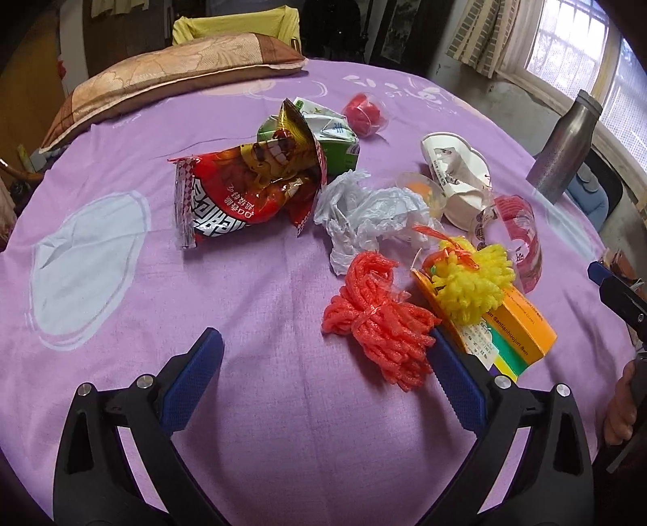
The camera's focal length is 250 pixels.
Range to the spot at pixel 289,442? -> 96 millimetres
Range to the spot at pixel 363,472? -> 89 millimetres
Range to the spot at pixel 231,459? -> 85 millimetres
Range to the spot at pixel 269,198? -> 146 millimetres
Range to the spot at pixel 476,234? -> 152 millimetres
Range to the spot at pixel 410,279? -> 160 millimetres
